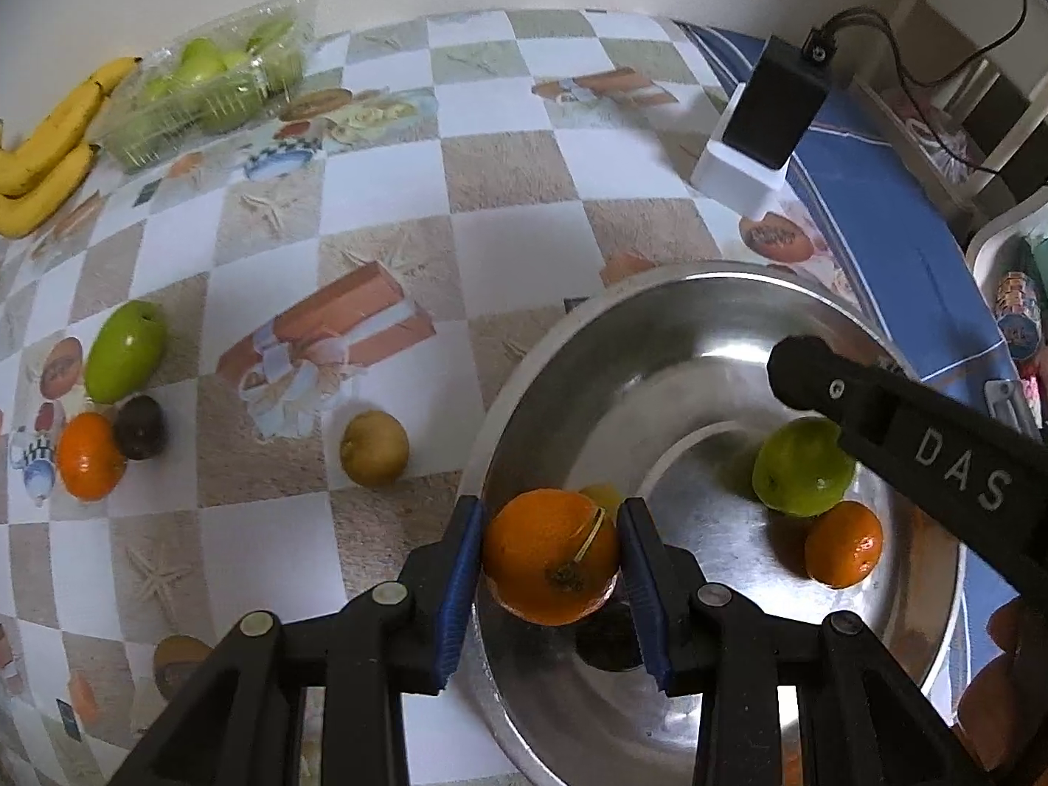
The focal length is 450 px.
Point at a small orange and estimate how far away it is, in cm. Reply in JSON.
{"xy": [843, 542], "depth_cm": 14.0}
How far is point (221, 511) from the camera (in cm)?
14.8
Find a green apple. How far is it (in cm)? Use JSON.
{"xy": [803, 468], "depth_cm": 14.4}
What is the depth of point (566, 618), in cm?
10.2
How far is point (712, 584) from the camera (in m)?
0.078
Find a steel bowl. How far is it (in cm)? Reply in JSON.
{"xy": [538, 372], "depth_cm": 14.7}
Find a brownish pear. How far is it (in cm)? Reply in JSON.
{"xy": [374, 448], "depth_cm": 14.3}
